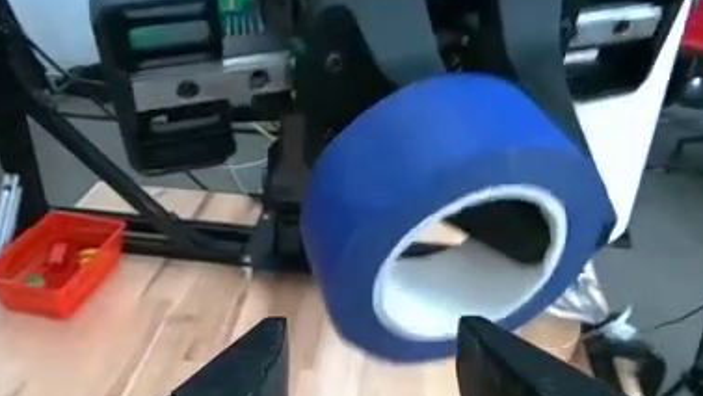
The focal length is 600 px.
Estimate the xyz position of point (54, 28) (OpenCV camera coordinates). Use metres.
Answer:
(-1.706, -0.970, 3.427)

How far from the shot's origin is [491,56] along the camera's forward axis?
0.17 meters

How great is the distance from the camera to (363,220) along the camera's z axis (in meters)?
0.11

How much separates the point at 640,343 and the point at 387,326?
626mm

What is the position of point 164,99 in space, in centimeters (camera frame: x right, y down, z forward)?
(-5.3, -2.8, 17.0)

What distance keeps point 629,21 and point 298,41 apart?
0.12 meters

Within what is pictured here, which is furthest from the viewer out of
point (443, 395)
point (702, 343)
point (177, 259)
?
point (702, 343)

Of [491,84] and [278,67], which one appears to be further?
[278,67]

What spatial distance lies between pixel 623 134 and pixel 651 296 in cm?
188.9

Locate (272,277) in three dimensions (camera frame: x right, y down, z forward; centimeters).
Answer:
(-10.6, 10.7, 79.3)

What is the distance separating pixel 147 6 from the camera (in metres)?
0.15

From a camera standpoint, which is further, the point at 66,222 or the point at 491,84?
the point at 66,222

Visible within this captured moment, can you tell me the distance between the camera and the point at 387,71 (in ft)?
0.51

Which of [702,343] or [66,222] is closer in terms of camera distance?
[66,222]

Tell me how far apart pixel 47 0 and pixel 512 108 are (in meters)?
3.83

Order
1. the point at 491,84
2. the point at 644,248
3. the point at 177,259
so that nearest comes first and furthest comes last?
the point at 491,84 < the point at 177,259 < the point at 644,248

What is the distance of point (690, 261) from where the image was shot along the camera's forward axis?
2400 millimetres

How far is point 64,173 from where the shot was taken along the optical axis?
182.8 centimetres

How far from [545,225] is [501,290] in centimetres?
2.1

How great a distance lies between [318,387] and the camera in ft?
2.07

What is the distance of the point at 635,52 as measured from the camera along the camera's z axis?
0.739 feet

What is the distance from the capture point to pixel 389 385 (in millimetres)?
638

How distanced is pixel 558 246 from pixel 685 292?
2.41 m
